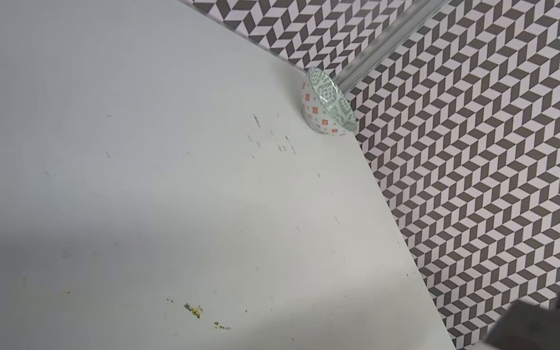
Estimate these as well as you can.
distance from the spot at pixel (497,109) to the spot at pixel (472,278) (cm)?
About 33.8 cm apart.
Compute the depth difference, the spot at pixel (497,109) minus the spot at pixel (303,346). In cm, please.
The spot at pixel (497,109) is farther by 25.9 cm.
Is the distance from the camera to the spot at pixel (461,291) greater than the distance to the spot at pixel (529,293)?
Yep
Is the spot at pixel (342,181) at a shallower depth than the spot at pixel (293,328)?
Nope
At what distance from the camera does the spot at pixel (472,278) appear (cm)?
It's 58.7 cm away.
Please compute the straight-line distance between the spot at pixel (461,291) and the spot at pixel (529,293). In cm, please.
Close to 13.5 cm.
